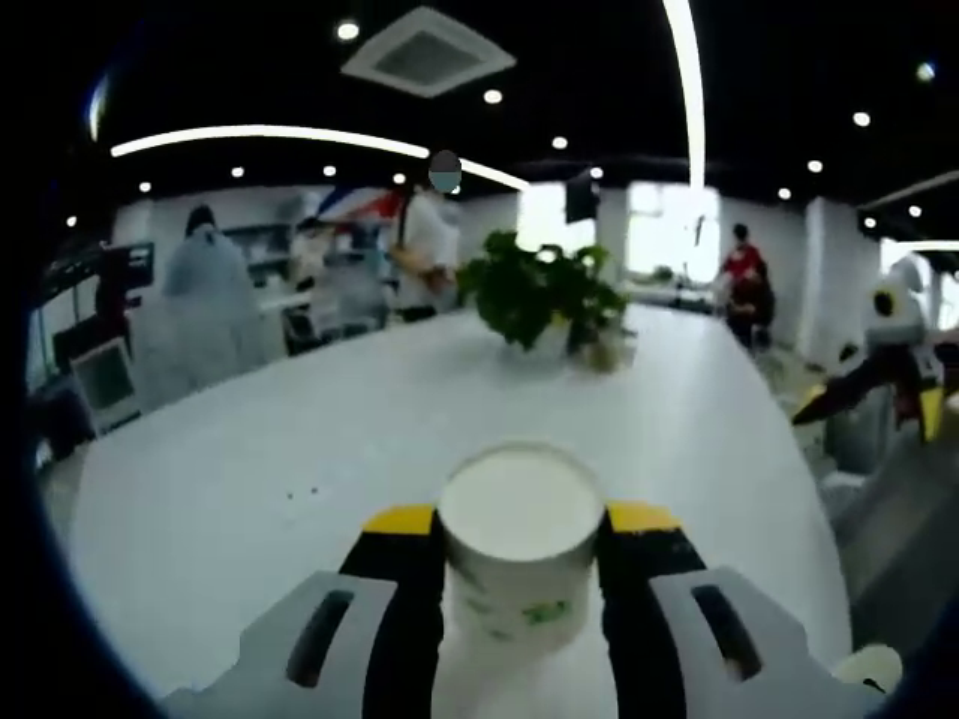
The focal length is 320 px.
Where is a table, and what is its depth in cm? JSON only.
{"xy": [268, 450], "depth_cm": 36.3}
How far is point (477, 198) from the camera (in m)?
5.477
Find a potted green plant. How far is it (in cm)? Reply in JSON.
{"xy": [537, 294], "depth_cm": 61.5}
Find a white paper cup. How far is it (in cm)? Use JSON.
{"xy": [520, 559], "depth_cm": 7.3}
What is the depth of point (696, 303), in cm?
256.4
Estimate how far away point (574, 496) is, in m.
0.092
